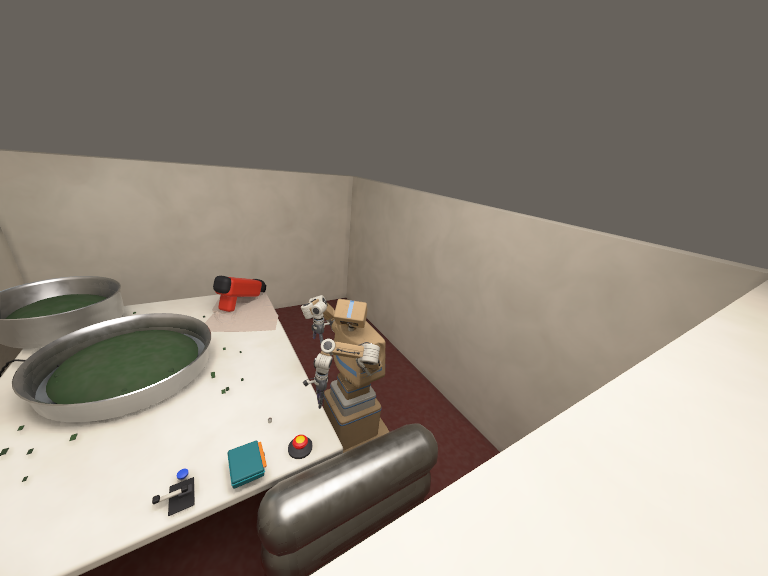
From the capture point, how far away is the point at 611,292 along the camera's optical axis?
5.217 feet

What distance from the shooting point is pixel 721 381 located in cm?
43.6

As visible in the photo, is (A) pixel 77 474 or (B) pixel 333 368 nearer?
(A) pixel 77 474

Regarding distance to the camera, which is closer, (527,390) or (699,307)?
(699,307)

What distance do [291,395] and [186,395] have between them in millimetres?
598

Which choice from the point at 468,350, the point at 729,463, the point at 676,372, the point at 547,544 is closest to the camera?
the point at 547,544

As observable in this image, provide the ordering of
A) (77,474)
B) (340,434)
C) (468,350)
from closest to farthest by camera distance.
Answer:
(77,474) < (340,434) < (468,350)

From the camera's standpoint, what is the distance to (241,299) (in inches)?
111.43

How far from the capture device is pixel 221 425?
5.091 feet

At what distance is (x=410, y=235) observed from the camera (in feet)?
10.032

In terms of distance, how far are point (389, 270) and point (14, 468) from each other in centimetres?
296.4

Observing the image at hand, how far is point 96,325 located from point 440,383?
2802mm

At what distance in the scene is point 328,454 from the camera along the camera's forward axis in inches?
57.85

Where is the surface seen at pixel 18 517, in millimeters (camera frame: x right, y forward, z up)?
(-1390, 1105, -873)

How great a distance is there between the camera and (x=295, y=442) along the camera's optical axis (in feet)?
4.722

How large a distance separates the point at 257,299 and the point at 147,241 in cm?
143.4

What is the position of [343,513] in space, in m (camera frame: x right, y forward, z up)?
(-0.177, 1.272, -0.988)

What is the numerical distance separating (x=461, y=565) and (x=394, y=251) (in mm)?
3213

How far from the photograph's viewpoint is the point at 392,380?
305.3 cm

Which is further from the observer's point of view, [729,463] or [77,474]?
[77,474]

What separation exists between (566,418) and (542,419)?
2076 mm

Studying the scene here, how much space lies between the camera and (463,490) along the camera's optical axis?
0.248m

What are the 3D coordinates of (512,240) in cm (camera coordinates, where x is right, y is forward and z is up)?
(91.1, 205.8, 33.7)
